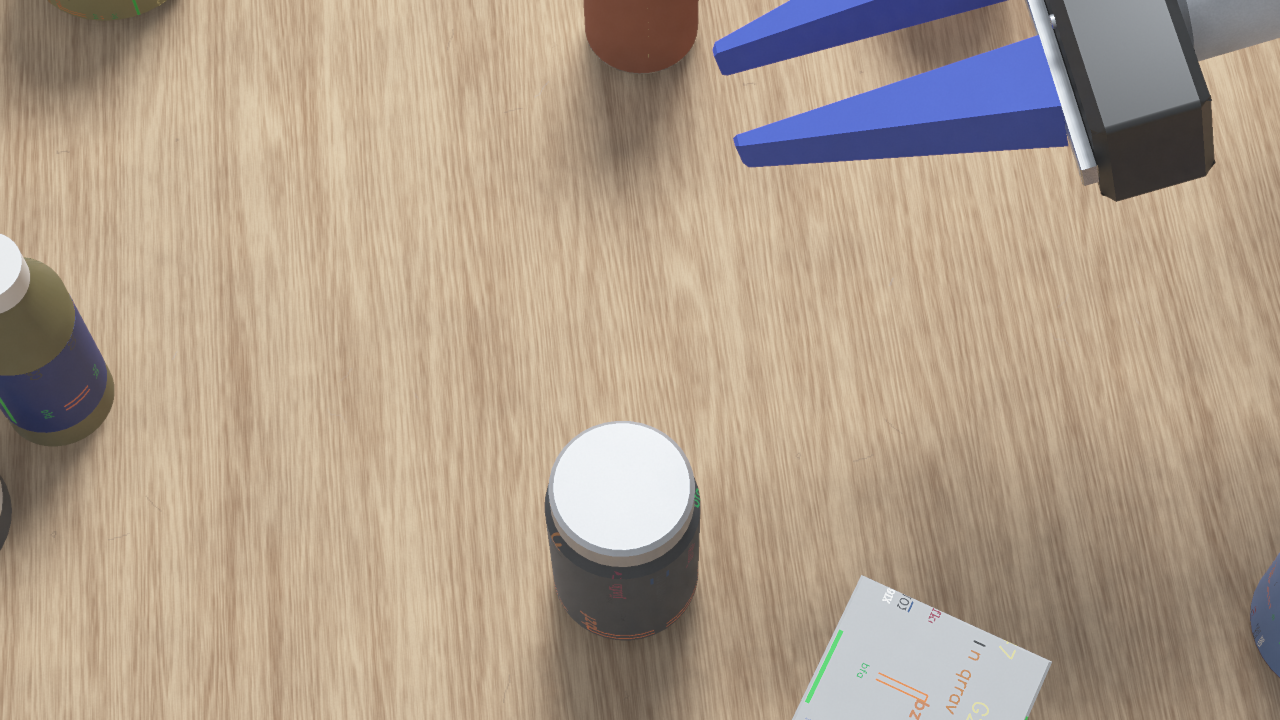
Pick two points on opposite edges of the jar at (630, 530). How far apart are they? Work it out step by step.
Actual size ≈ 5.8 cm
Opposite edges: (547, 530), (699, 530)
Size in pixels = 699 - 547 = 152 px
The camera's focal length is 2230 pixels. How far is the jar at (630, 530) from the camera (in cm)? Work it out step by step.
Depth = focal length · actual size / size in pixels = 2230 · 5.8 / 152 = 85.1 cm
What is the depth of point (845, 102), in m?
0.766
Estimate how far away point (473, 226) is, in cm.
100.7
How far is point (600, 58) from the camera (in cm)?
103.8
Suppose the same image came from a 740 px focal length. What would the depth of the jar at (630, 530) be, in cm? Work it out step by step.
Depth = focal length · actual size / size in pixels = 740 · 5.8 / 152 = 28.2 cm
